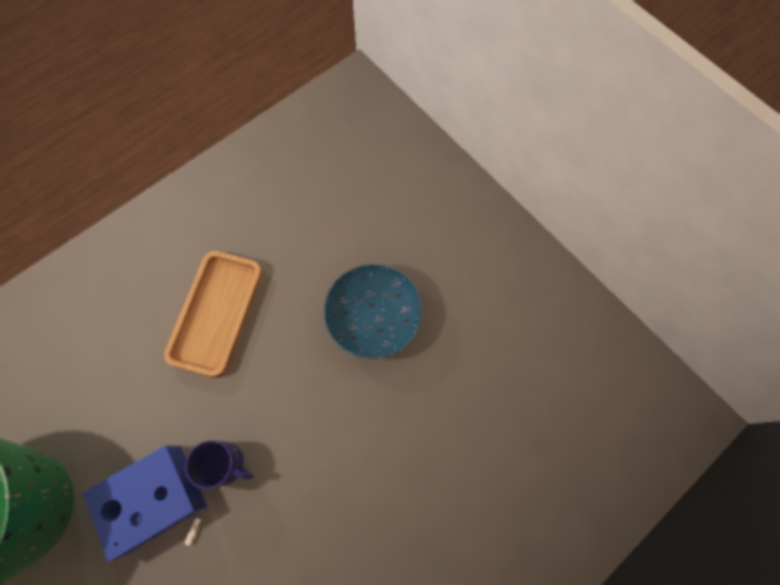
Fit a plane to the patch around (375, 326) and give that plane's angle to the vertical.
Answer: 90 degrees
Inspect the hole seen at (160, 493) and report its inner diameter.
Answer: 2 centimeters
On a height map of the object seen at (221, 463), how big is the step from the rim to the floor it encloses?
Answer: 7 centimeters
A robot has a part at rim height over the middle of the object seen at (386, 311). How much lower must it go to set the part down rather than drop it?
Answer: 4 centimeters
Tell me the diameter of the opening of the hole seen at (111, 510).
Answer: 3 centimeters
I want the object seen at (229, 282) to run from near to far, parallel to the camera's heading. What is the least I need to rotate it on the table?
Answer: 14 degrees
